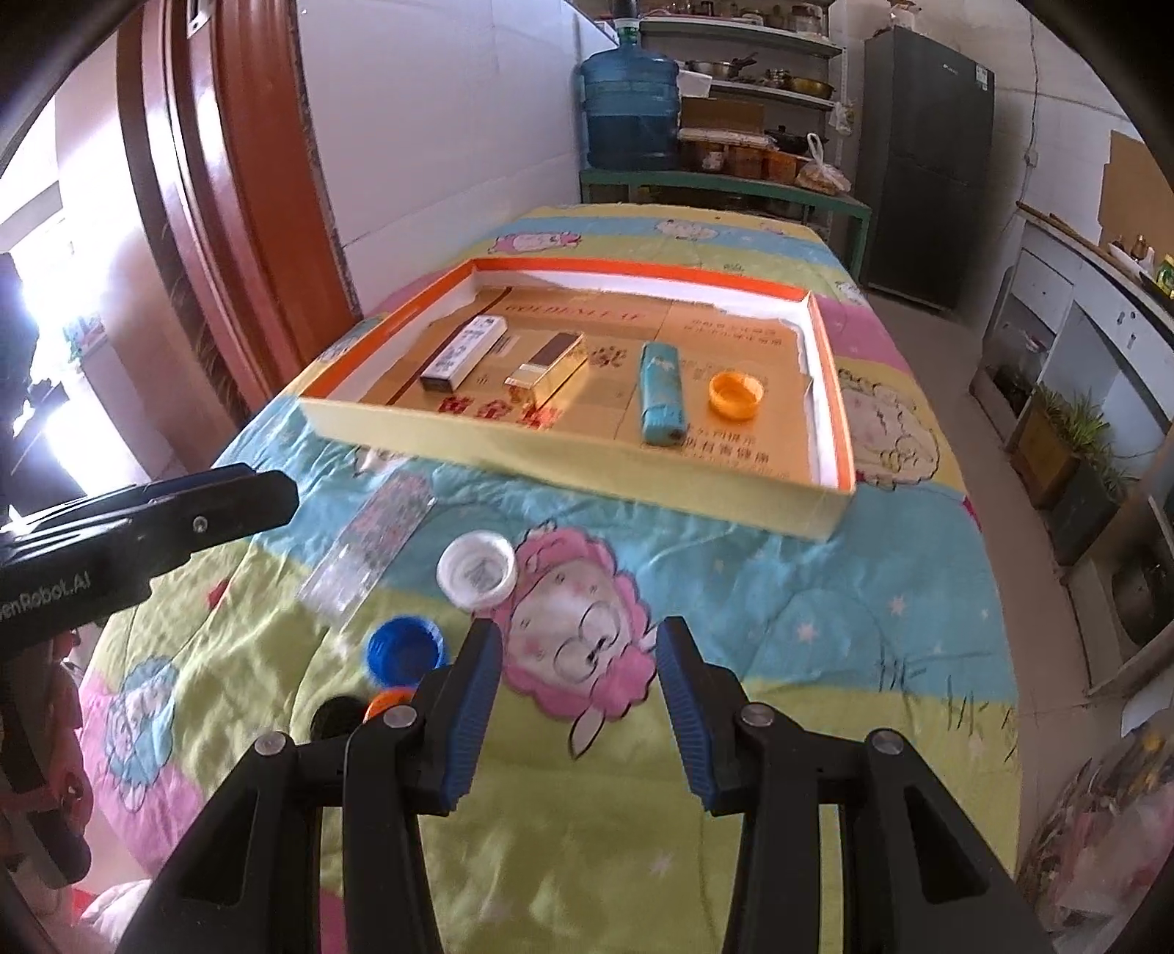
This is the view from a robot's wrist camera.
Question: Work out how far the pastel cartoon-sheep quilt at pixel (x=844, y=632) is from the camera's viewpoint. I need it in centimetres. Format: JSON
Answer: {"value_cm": 15.4}

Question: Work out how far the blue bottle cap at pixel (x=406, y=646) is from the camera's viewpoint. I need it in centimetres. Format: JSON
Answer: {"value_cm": 15.6}

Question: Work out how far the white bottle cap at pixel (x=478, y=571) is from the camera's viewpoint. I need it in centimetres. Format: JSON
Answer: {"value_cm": 17.8}

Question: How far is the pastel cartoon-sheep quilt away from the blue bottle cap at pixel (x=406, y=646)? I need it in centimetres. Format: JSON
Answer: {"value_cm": 17.1}

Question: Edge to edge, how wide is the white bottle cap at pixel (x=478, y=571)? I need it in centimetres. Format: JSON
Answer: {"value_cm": 3.2}

